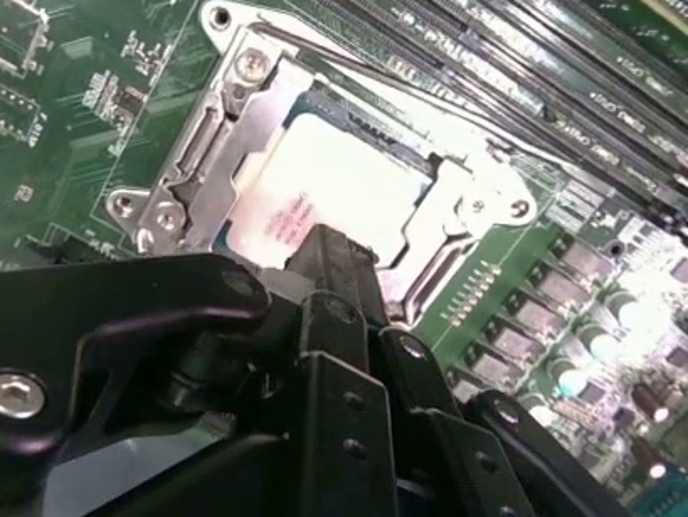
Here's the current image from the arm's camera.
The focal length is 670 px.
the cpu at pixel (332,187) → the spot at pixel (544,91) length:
6.0 cm
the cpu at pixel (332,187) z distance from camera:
17.8 cm
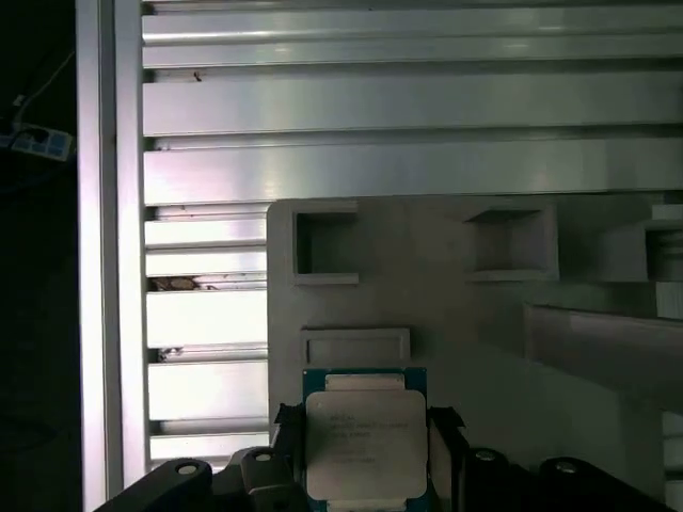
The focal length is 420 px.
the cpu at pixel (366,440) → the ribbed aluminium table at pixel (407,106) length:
18.3 cm
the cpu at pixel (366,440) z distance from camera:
14.2 cm
